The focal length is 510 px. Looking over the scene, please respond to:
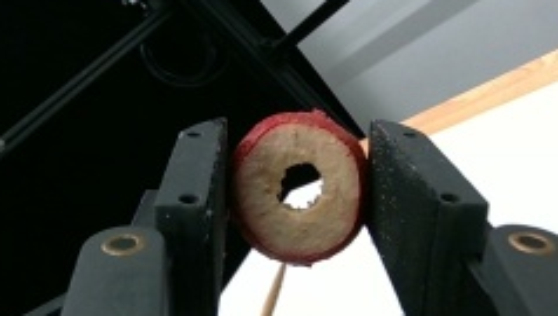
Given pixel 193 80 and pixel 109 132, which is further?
pixel 193 80

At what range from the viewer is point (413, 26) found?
62.40 inches

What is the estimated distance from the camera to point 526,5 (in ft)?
4.585

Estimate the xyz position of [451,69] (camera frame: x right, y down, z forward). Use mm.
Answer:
(540, -282, 1613)

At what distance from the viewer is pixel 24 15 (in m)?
1.278

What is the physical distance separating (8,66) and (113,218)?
0.466 m

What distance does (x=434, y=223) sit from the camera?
0.243ft

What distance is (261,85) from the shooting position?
1.552 metres

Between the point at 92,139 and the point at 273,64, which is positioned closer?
the point at 92,139

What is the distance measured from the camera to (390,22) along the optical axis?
1617mm

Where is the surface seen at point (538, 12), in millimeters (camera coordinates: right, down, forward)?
(704, -398, 1394)

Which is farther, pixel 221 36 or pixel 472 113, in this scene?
pixel 221 36

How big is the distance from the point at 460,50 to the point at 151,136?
0.963 m

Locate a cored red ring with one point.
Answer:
[301, 186]

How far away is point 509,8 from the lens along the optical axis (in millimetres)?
1422

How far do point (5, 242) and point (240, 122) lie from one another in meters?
0.735

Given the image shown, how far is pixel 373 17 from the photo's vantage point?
1632 millimetres

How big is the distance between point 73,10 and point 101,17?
0.255 feet
